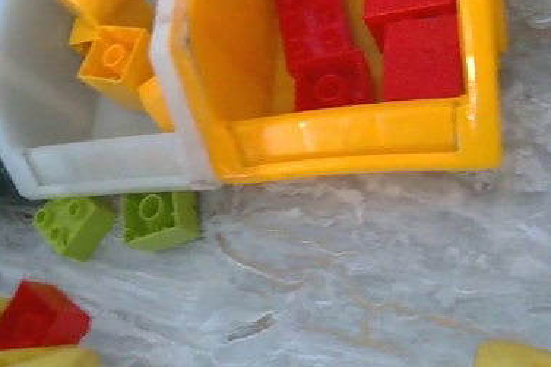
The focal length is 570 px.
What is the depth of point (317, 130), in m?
0.229
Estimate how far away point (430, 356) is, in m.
0.220
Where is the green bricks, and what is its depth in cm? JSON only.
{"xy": [73, 225], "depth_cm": 29.8}
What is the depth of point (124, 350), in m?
0.279
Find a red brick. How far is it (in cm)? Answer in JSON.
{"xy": [37, 315], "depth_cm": 24.3}
